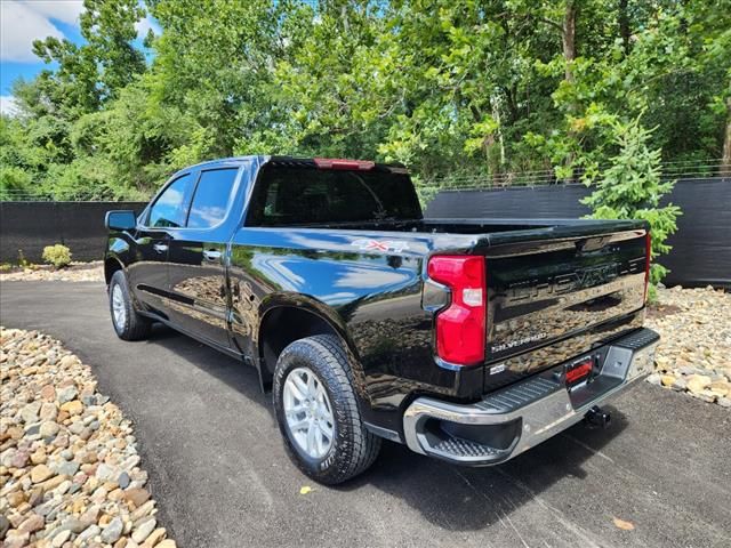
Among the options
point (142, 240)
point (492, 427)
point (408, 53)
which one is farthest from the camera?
point (408, 53)

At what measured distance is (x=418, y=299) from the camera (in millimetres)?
1915

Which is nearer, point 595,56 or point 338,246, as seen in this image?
point 338,246

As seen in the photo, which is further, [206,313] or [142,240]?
[142,240]

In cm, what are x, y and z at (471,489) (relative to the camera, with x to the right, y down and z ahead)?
(57, 116, 244)

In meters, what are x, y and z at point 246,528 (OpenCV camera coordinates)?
(-0.58, 1.23, 2.20)

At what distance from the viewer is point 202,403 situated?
3576mm

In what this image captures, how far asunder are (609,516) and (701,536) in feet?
1.24

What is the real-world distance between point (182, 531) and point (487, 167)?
1598cm

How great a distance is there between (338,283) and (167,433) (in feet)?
6.02

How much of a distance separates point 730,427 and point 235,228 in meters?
3.56

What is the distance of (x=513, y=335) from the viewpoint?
196cm

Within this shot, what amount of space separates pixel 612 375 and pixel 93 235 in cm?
1321

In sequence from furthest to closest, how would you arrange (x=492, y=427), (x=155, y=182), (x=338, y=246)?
(x=155, y=182), (x=338, y=246), (x=492, y=427)

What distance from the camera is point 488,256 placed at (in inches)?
72.0

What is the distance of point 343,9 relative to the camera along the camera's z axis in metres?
17.2

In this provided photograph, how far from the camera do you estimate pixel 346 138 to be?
629 inches

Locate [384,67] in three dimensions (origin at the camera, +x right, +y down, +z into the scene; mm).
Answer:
(393, -4301, 9453)

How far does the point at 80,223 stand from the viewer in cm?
1198

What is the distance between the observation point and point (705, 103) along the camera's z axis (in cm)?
1187

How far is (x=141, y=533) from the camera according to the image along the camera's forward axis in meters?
2.17

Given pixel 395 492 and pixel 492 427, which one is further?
pixel 395 492

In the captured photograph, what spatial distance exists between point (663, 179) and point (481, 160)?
1094 centimetres
